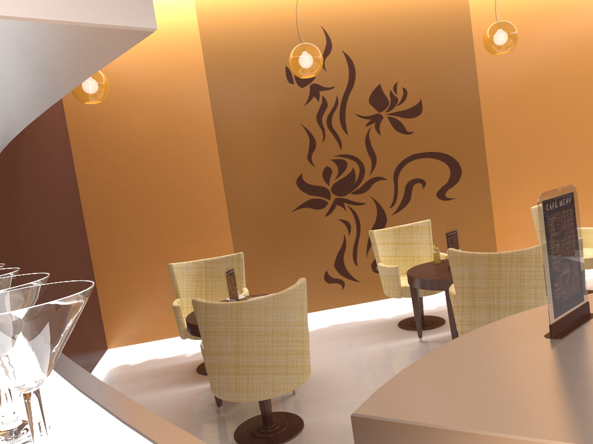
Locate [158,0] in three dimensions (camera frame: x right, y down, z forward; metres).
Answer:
(-1.47, -2.35, 5.45)

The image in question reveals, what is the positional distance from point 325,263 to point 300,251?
323 mm

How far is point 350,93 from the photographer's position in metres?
5.80

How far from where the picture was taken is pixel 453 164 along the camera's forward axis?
6.02 m

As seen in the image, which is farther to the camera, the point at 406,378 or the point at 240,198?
the point at 240,198

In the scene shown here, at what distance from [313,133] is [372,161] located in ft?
2.50

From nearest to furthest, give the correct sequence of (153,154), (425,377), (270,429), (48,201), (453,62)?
(425,377)
(270,429)
(48,201)
(153,154)
(453,62)

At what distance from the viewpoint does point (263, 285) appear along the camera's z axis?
5807mm

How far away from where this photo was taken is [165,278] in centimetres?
565

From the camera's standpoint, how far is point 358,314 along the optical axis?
592cm

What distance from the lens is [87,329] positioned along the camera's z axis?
4.98 metres

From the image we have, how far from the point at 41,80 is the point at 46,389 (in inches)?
17.1

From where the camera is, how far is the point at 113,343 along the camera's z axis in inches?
221

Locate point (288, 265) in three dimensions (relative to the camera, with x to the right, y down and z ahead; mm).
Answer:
(-89, 496, 5830)

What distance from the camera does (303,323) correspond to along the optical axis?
3242 millimetres

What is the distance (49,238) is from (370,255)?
133 inches

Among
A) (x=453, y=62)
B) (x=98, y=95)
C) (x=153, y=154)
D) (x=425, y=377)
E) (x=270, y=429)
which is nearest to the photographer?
(x=425, y=377)

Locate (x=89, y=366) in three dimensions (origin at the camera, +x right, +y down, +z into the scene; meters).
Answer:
(-1.96, 1.37, 4.86)

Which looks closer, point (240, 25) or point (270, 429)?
point (270, 429)

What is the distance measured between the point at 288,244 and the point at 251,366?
281cm

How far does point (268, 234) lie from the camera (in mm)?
5775

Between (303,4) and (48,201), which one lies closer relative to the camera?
(48,201)

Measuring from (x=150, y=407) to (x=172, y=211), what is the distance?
86.3 inches
